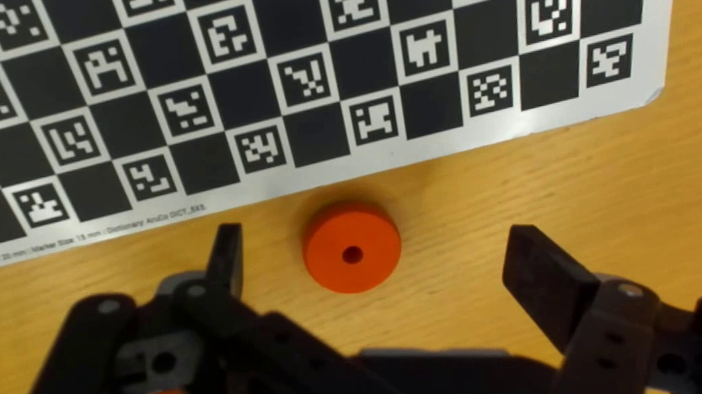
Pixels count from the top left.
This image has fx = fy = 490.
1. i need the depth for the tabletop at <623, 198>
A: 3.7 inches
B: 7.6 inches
B
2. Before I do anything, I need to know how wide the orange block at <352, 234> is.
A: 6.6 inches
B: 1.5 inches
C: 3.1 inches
B
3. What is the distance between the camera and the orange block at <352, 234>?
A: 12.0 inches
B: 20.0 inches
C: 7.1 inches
C
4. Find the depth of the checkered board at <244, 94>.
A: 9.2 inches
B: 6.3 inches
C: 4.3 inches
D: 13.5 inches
B
